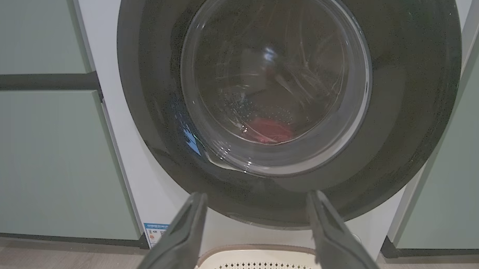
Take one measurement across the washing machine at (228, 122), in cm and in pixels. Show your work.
Actual span ≈ 55.8 cm
Edges: (108, 122), (446, 122)
Apparent span = 446 − 108 = 338 px
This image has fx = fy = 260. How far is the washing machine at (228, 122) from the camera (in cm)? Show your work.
Distance = focal length × actual span / apparent span = 260 × 55.8 / 338 = 42.9 cm
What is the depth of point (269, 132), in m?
0.507
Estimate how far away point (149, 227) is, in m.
0.634
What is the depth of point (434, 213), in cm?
59.0
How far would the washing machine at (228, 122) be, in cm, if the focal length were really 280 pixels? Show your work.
Distance = focal length × actual span / apparent span = 280 × 55.8 / 338 = 46.2 cm
